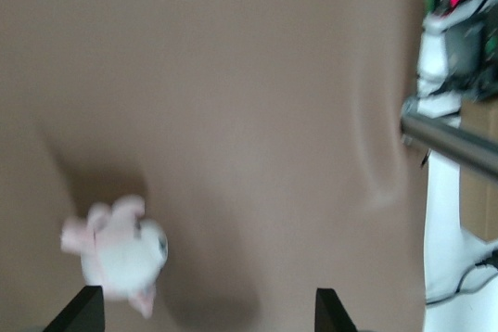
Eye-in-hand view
Robot self-check: advance 440 millimetres in gripper direction; still short of the small pale pink-and-white puppy plush seen at x=121, y=249?
1) No
2) Yes
1
How much lateral travel brings the tool tip in line with the small pale pink-and-white puppy plush seen at x=121, y=249?
1) left 139 millimetres
2) right 139 millimetres
1
